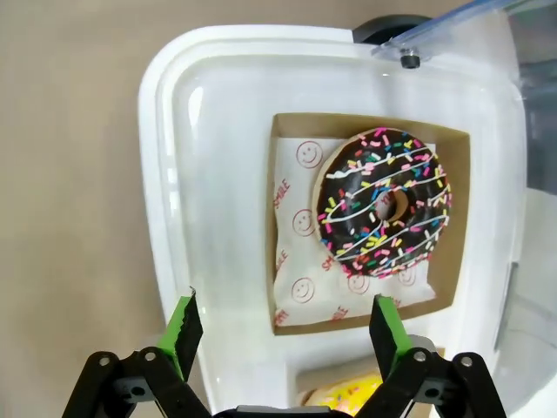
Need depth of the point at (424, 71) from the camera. 8.0 inches
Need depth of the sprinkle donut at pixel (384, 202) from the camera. 7.5 inches
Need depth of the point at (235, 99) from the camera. 7.1 inches
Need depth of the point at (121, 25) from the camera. 6.4 inches
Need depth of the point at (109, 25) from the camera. 6.4 inches
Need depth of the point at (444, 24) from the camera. 4.3 inches
